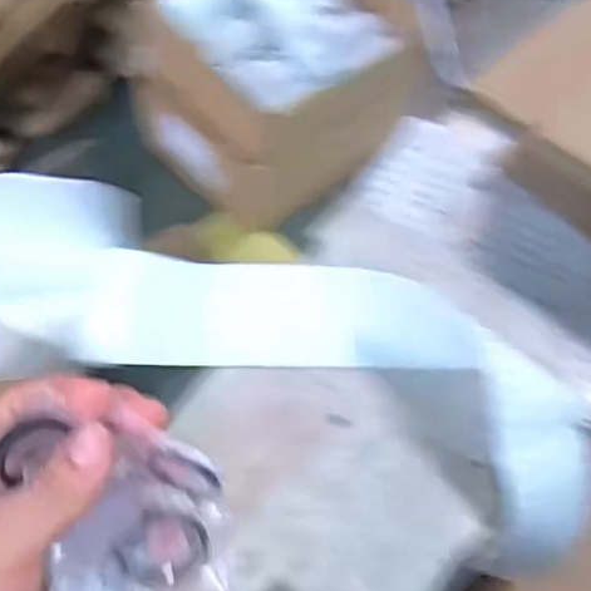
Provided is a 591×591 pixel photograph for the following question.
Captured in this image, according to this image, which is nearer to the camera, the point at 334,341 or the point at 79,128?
the point at 334,341

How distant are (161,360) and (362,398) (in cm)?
15.8

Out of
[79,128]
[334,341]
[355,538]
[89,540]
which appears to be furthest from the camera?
[79,128]

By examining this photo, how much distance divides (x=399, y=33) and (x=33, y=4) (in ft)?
0.993

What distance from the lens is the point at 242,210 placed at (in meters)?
0.623

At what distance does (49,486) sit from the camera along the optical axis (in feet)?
0.842

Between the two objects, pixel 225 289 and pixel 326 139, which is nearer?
pixel 225 289

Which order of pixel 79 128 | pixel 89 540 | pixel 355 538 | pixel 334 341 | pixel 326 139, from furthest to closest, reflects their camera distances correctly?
pixel 79 128 > pixel 326 139 > pixel 334 341 > pixel 355 538 > pixel 89 540

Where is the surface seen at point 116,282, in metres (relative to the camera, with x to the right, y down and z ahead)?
(-0.135, -0.009, 0.556)

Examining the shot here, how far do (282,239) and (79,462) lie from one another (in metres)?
0.412

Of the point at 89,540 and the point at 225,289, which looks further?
the point at 225,289

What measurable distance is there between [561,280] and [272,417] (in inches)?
11.29

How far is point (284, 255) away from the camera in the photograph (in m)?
0.652

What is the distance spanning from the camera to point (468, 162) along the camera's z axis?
0.687 meters

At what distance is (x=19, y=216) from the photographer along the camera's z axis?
655 millimetres

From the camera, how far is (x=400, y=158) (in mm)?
686

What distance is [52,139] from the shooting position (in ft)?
2.294

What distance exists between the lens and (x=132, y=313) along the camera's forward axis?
1.841ft

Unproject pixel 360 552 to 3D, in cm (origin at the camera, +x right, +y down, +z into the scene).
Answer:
(4.7, 18.4, 51.9)

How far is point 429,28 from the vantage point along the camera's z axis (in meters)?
0.767

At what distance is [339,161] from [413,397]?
0.752ft

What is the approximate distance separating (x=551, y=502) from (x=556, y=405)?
70 millimetres

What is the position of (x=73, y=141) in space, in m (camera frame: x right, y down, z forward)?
(-0.211, -0.145, 0.711)
